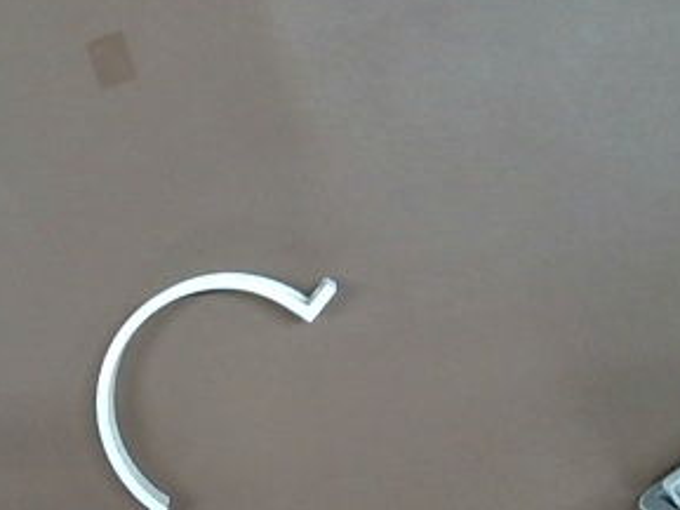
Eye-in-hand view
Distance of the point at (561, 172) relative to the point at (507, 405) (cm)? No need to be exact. approximately 15 centimeters
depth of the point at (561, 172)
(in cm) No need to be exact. approximately 58 centimeters
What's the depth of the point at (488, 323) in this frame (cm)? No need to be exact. approximately 58 centimeters
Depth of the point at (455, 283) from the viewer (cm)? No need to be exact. approximately 58 centimeters
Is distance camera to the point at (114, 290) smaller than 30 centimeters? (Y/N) N
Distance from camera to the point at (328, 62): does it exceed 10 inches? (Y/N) Y
